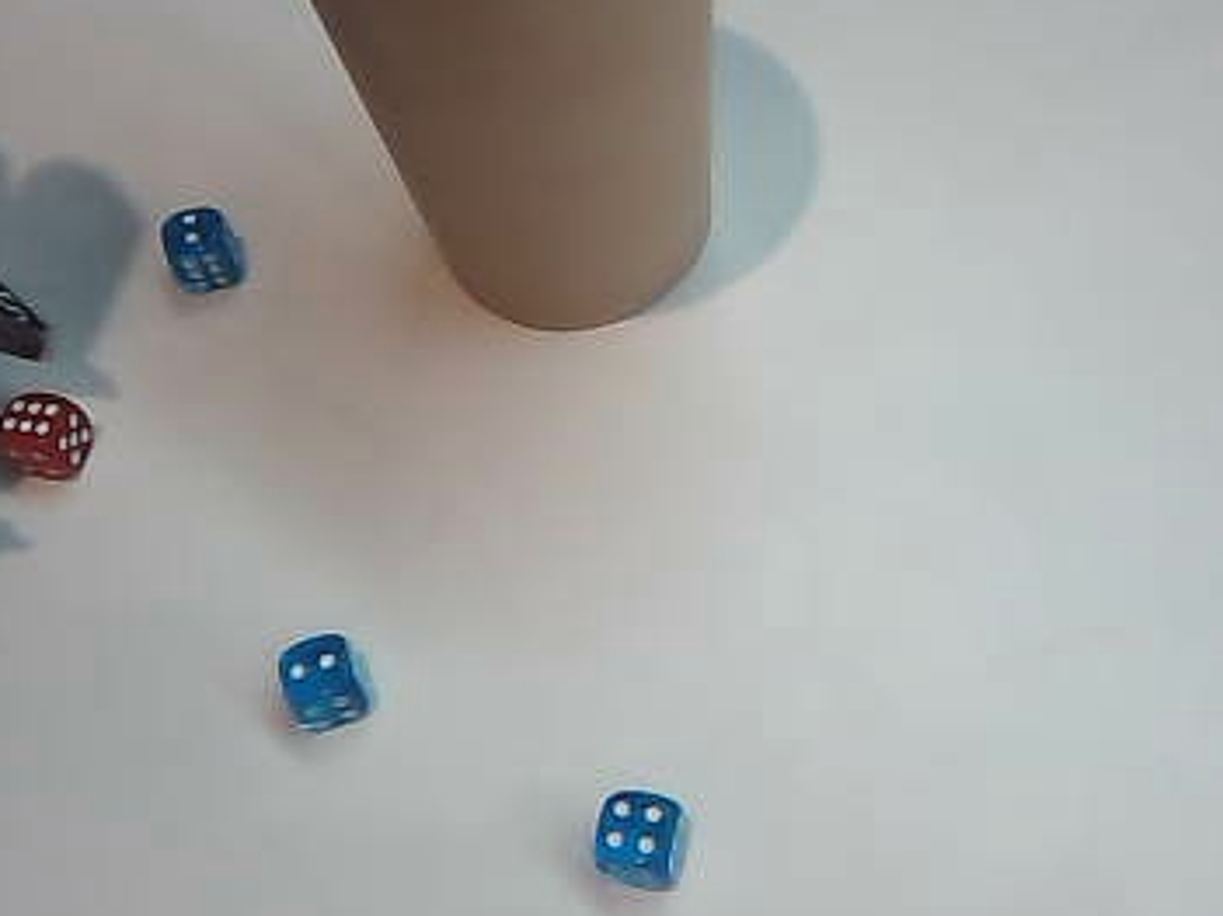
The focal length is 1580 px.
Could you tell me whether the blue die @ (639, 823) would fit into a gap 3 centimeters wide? Yes
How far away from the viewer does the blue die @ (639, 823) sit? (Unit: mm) 234 millimeters
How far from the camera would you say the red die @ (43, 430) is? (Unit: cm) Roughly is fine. 28 centimeters
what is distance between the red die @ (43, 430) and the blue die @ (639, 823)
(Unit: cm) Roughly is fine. 13 centimeters
